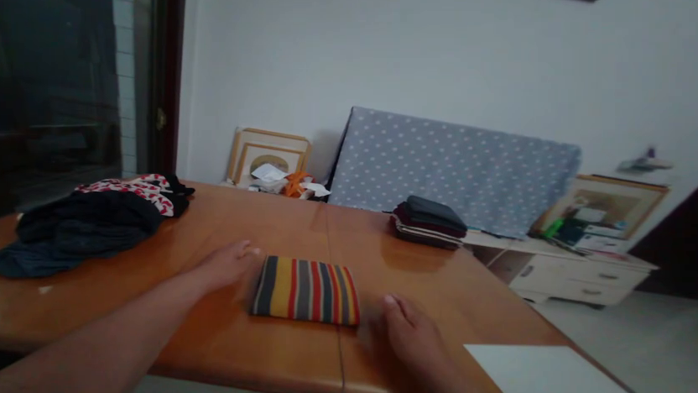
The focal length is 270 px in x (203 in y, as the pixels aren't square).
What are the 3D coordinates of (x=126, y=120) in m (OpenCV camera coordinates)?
(-1.223, -0.557, 1.260)

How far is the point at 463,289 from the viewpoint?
2.180 feet

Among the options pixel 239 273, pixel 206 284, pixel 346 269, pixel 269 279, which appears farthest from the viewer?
pixel 346 269

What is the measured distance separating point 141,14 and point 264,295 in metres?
1.614

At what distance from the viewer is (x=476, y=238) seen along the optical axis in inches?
75.19

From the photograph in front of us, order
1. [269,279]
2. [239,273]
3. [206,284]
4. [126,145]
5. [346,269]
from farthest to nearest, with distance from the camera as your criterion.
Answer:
[126,145]
[346,269]
[269,279]
[239,273]
[206,284]

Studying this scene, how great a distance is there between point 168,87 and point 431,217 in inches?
55.84

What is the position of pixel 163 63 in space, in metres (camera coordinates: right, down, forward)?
(-0.873, -0.830, 1.117)

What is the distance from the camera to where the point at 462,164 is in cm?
169.2

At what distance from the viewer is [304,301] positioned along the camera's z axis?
16.91 inches

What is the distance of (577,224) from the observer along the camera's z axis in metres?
2.159

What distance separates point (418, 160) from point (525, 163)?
0.616 metres

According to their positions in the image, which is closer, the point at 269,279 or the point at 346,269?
the point at 269,279

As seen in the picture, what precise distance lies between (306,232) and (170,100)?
1.205m

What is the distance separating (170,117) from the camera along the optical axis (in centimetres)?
125.1

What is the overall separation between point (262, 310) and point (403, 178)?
4.502 ft

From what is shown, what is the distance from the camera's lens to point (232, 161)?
1.667 metres

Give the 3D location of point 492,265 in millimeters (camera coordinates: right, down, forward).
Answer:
(903, 605, 1979)

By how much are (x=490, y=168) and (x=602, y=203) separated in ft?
3.996

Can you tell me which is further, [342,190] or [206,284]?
[342,190]

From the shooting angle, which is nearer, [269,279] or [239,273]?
[239,273]

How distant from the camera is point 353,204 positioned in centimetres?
167.1

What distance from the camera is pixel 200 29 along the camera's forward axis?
1292mm
